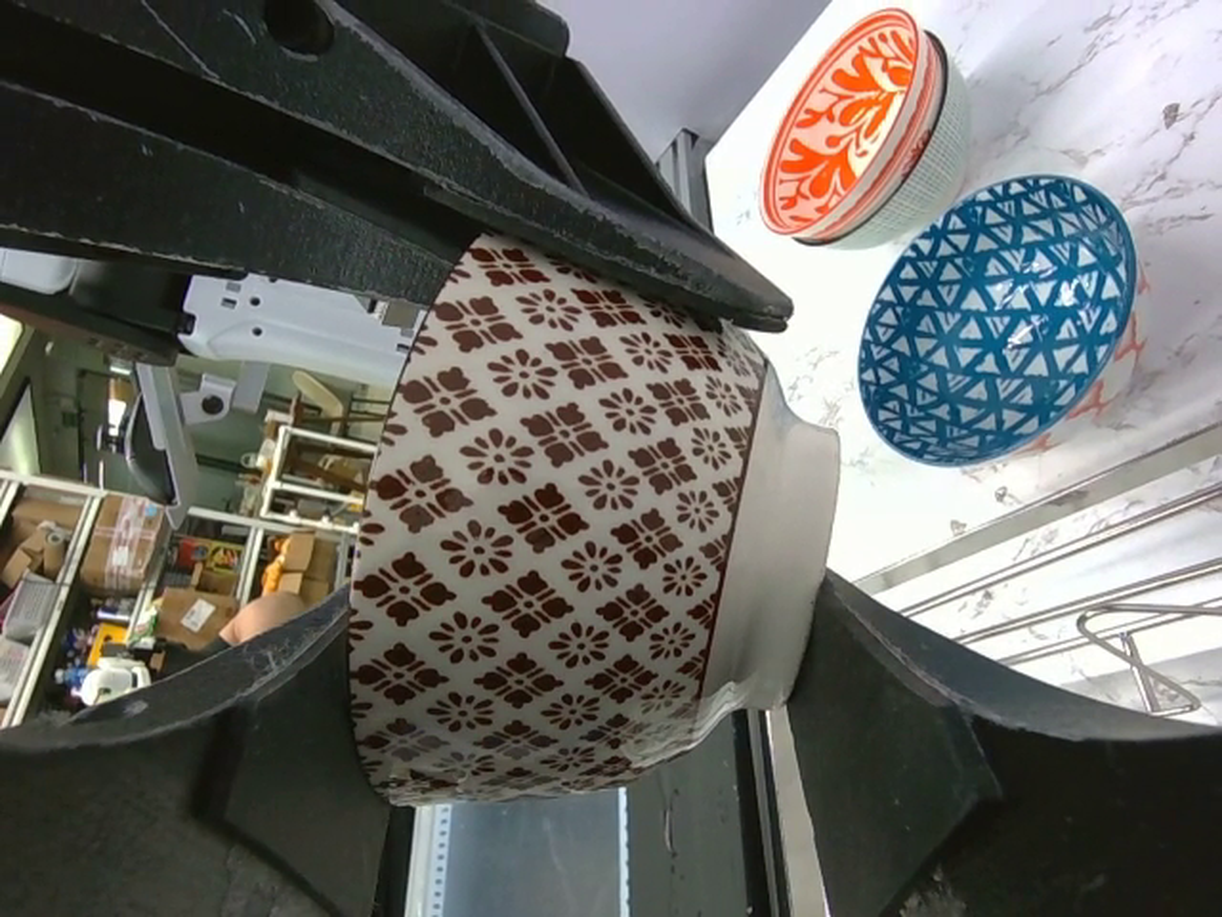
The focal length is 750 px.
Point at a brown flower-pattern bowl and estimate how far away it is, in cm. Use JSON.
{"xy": [596, 530], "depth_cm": 9.9}
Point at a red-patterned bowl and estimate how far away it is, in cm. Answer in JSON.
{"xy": [850, 132], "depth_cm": 41.5}
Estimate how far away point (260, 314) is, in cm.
44.9
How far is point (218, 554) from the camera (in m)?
3.512
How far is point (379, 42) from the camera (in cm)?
11.0
